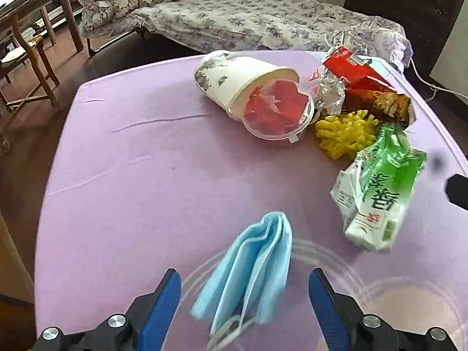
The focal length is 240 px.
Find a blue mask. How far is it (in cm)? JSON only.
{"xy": [253, 263], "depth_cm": 13.4}
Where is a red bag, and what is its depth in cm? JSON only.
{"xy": [356, 76], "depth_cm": 16.4}
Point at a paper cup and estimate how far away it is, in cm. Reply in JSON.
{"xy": [237, 76], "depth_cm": 18.1}
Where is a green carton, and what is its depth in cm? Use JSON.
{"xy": [380, 199], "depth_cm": 15.0}
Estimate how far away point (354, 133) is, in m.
0.165
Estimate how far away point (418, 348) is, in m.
0.060
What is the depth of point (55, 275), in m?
0.142
